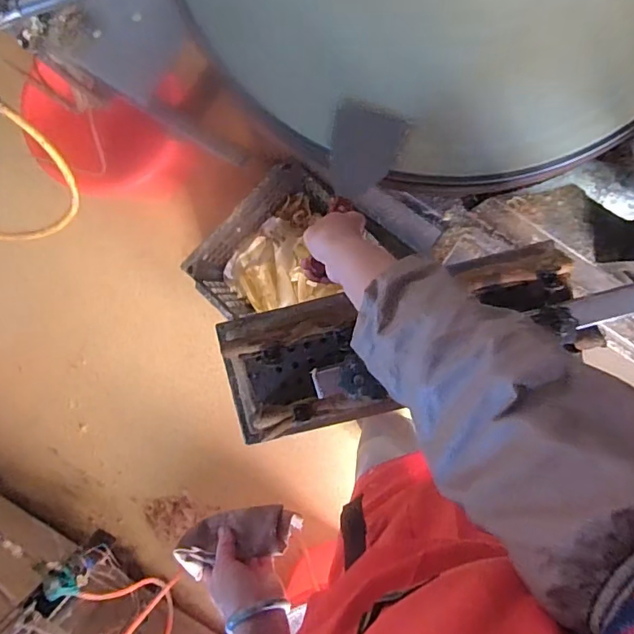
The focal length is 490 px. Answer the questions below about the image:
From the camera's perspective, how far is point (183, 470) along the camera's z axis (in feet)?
4.584

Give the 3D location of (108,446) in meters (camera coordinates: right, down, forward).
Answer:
(-0.573, 0.356, 1.338)

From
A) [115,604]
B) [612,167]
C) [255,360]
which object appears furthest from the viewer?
[115,604]

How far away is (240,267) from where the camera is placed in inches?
47.01

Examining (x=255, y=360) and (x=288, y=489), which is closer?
(x=255, y=360)

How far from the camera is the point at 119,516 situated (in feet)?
4.521

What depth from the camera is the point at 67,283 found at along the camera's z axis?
1226 mm

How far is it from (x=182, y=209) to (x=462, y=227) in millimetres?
760

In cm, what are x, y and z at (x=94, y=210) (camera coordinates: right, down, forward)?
(-53.6, -25.8, 117.4)

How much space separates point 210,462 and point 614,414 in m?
1.310

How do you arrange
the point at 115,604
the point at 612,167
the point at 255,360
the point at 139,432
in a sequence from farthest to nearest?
the point at 139,432 > the point at 115,604 > the point at 612,167 > the point at 255,360

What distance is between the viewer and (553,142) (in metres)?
0.566

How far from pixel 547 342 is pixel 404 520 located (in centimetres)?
30.5

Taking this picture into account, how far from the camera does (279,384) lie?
56.3 centimetres

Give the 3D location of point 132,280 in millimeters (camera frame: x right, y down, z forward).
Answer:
(-481, -97, 1273)

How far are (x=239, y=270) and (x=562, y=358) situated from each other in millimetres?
993

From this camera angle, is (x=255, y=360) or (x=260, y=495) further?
(x=260, y=495)

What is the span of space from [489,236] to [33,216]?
111.8 centimetres

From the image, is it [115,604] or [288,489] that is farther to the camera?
[288,489]

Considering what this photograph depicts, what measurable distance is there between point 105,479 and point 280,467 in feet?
1.580

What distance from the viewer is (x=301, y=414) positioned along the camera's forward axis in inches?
20.89

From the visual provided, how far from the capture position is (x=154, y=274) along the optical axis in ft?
4.211

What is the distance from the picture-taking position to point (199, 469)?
1.407 metres
